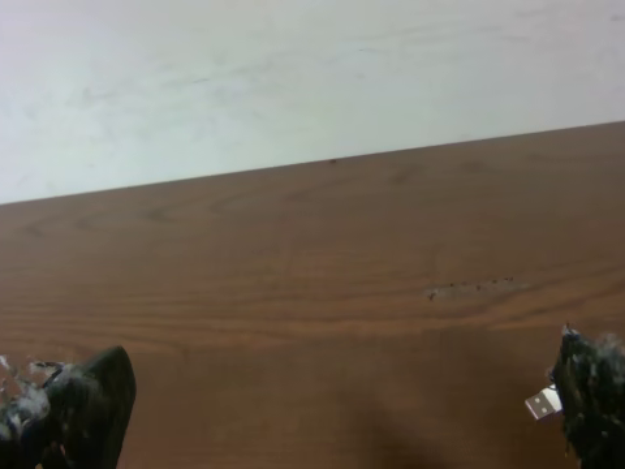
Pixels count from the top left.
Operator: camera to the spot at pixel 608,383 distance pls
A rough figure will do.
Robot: Close to 3 inches.
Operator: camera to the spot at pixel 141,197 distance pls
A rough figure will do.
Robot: Close to 25 inches.
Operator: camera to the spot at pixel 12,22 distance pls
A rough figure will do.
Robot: Close to 22 inches.
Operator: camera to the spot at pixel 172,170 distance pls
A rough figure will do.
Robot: Close to 25 inches.
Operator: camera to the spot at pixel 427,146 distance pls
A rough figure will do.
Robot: Close to 23 inches.
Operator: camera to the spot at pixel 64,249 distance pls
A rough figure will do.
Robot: Close to 21 inches.
